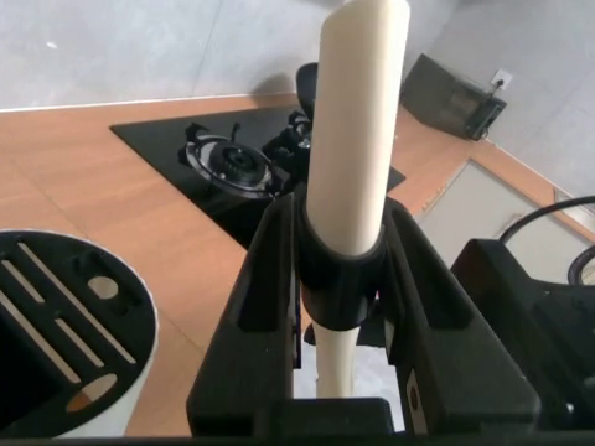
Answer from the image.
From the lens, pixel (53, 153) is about 63.0 centimetres away.
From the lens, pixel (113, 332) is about 23.9 centimetres away.
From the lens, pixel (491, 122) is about 173.7 centimetres away.
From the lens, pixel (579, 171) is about 162.1 centimetres away.
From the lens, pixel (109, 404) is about 20.8 centimetres away.
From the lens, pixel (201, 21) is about 88.2 centimetres away.
